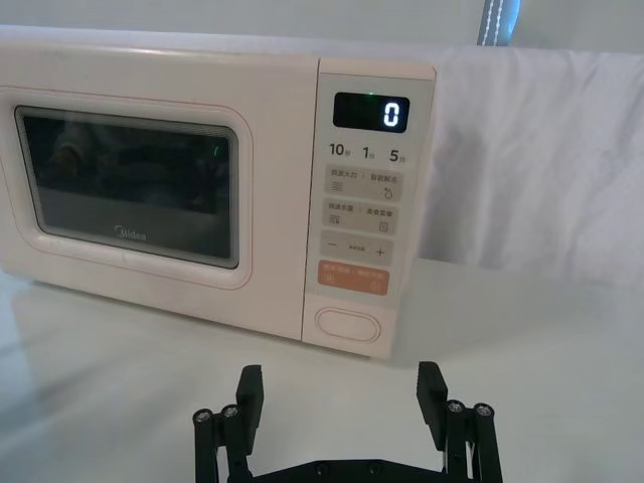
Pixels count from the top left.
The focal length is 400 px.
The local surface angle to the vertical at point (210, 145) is 4°.
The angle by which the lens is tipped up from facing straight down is 67°.
